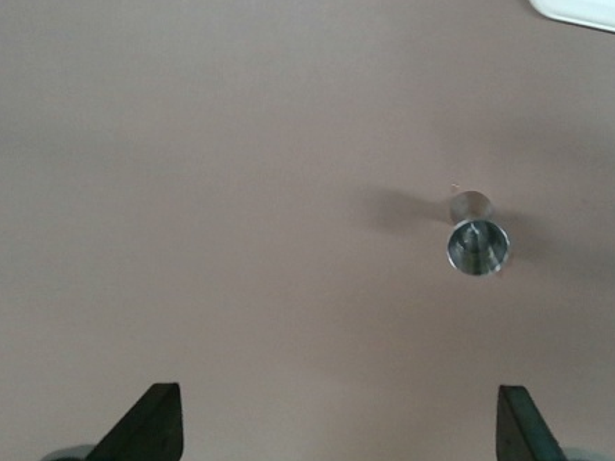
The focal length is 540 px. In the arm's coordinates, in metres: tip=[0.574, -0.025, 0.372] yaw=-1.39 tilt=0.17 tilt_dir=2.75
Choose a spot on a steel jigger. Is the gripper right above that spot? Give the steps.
Steel jigger: at (477, 240)
Where the gripper would land: (396, 190)
Gap right in the image ≈ 0.068 m
Gap up in the image ≈ -0.018 m
Image right, in the arm's axes = (cos(yaw), sin(yaw)) = (cos(-1.39), sin(-1.39)) = (0.180, -0.984)
Image up, in the arm's axes = (-sin(yaw), cos(yaw)) = (0.984, 0.180)
Move = gap right · image right + gap up · image up = 0.068 · (0.180, -0.984) + (-0.018) · (0.984, 0.180) = (-0.005, -0.070) m
Goal = tip + move = (0.574, -0.025) + (-0.005, -0.070) = (0.569, -0.095) m
Length of the move = √((-0.005)² + (-0.070)²) = 0.070 m
Lined up (within 0.02 m)? 0.070 ≥ 0.02, so no
